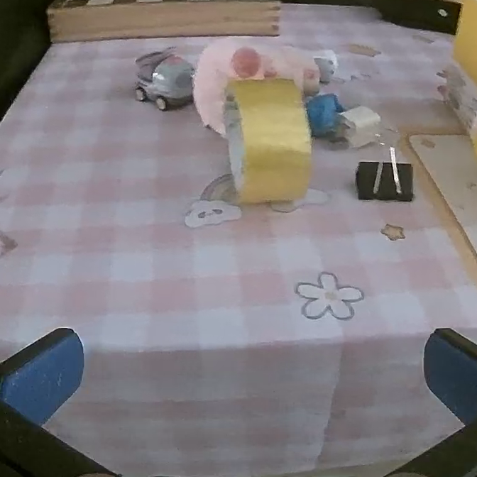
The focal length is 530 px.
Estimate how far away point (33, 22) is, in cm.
57.4
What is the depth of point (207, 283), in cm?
31.3
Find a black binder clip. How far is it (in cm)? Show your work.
Pixel: (385, 181)
Opposite edges: (355, 173), (412, 173)
Size in pixels = 412 - 355 = 57 px
Real size: about 4.3 cm
Depth = focal length * real size / size in pixels = 530 * 4.3 / 57 = 40.0 cm
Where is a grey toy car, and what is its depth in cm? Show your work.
Pixel: (165, 81)
Opposite edges: (163, 110), (165, 50)
Size in pixels = sqrt((165 - 163)^2 + (110 - 50)^2) = 60 px
Real size: about 5.5 cm
Depth = focal length * real size / size in pixels = 530 * 5.5 / 60 = 48.6 cm
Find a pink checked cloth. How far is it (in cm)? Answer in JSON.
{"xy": [158, 261], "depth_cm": 32.5}
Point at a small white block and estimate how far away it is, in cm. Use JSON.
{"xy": [360, 126], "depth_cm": 41.6}
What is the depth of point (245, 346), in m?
0.279
